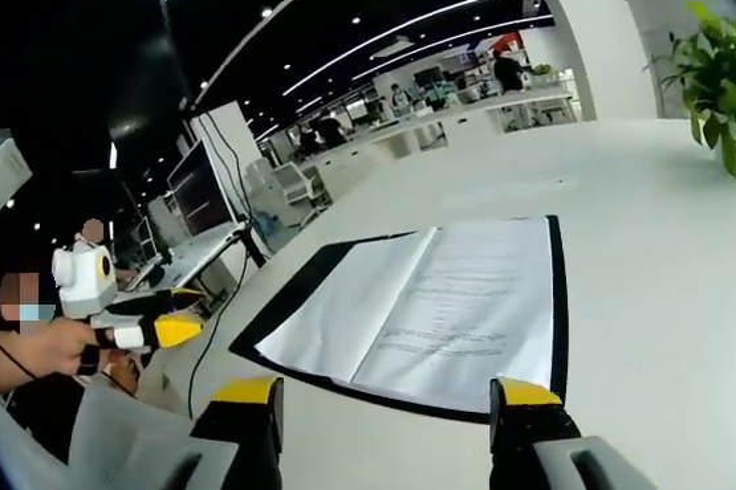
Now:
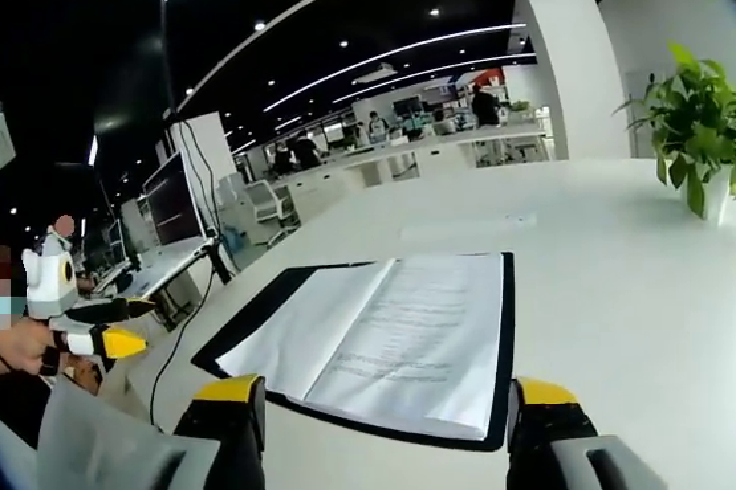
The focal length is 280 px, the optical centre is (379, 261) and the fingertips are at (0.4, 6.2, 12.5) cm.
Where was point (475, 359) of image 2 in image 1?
[530, 329]
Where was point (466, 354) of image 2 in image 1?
[520, 324]
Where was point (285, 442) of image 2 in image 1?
[329, 429]
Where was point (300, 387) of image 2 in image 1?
[346, 368]
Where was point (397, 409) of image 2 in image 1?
[452, 386]
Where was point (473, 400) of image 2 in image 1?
[532, 373]
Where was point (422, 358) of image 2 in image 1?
[475, 329]
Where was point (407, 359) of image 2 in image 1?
[459, 331]
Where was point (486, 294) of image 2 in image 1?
[534, 259]
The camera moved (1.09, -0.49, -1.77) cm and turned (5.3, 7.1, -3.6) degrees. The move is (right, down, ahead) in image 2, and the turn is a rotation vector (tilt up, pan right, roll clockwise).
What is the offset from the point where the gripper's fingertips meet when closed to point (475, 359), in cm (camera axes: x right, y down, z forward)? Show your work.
Match in image 1: (530, 329)
Lens distortion: too large to triangulate
Depth by eye: about 24.5 cm
Right of the camera: about 9.1 cm
Down from the camera: about 9.4 cm
From the fingertips = (right, down, depth) - fingertips = (9.1, 9.4, 24.5) - (0.4, 6.2, 12.5) = (8.7, 3.2, 12.0) cm
Between the fingers? no
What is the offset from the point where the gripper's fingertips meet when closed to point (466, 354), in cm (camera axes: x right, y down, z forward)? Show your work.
Match in image 1: (520, 324)
Lens distortion: too large to triangulate
Depth by eye: about 25.6 cm
Right of the camera: about 8.5 cm
Down from the camera: about 9.2 cm
From the fingertips = (right, down, depth) - fingertips = (8.5, 9.2, 25.6) - (0.4, 6.2, 12.5) = (8.1, 3.0, 13.1) cm
Between the fingers? no
